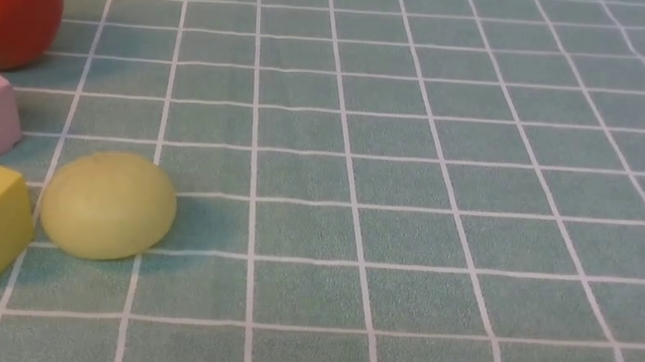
Would the centre of the photo get closer to the yellow-green bun if the yellow-green bun were nudged slightly rightward?
A: no B: yes
B
Trimming one side off the image so that the yellow-green bun stays in, which side goes, the right or left?
A: left B: right
B
